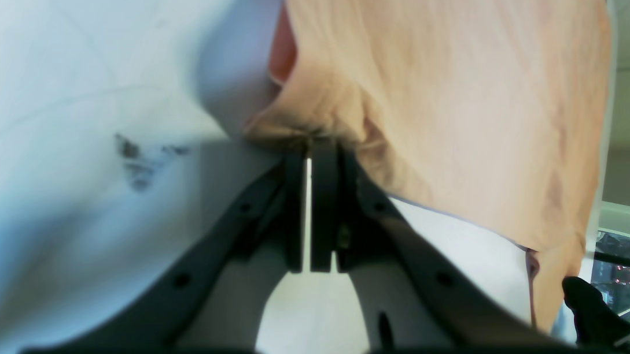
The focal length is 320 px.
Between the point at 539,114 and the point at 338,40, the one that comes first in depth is the point at 338,40.
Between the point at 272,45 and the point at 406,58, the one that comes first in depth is the point at 272,45.
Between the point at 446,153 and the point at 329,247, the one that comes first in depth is the point at 329,247.
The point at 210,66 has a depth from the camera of 9.4 cm.
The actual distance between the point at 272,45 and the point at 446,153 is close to 13.7 cm.
